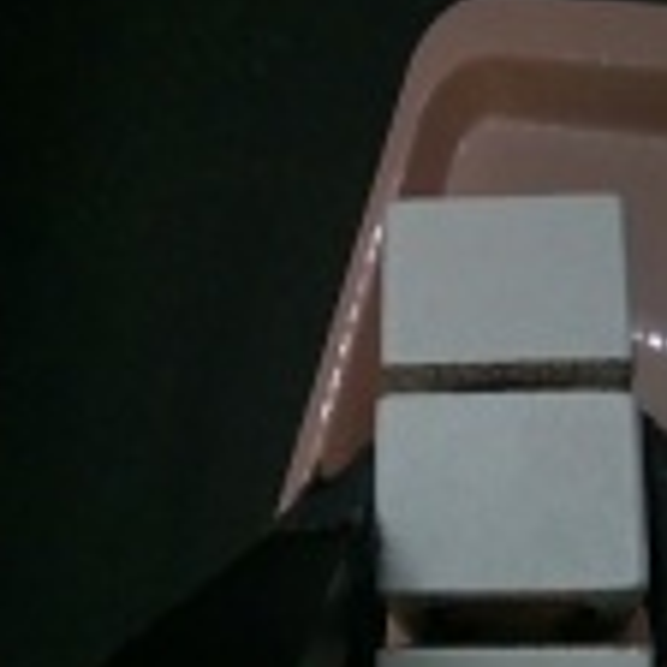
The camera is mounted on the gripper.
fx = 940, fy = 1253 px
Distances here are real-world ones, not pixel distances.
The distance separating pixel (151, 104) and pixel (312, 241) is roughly 2 inches.
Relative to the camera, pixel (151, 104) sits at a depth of 10 inches.
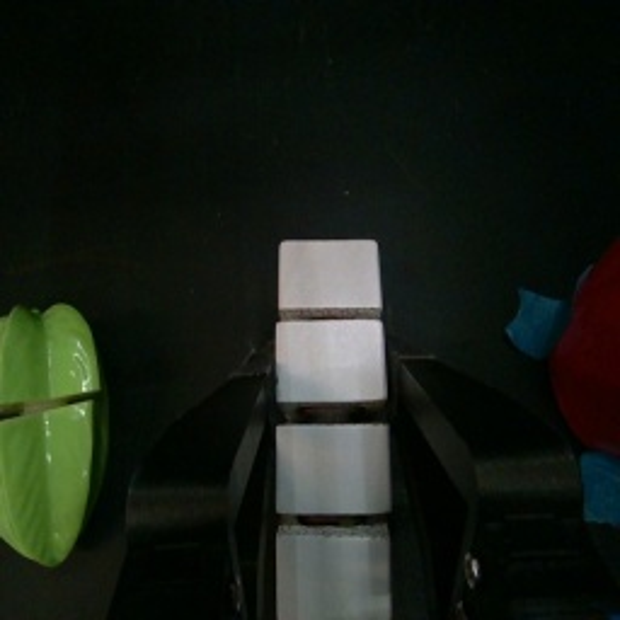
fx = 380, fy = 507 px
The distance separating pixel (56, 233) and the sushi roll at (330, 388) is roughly 6 inches.
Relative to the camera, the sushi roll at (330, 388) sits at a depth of 5 inches.
